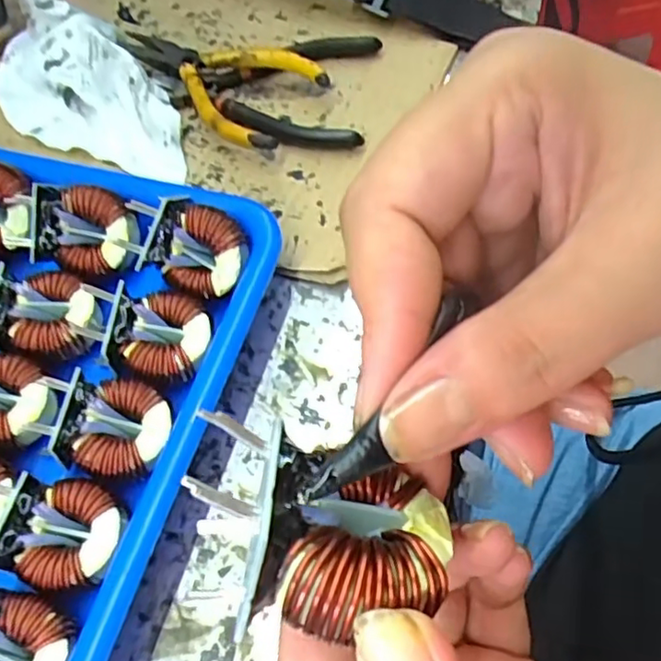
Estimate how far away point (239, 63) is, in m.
0.34
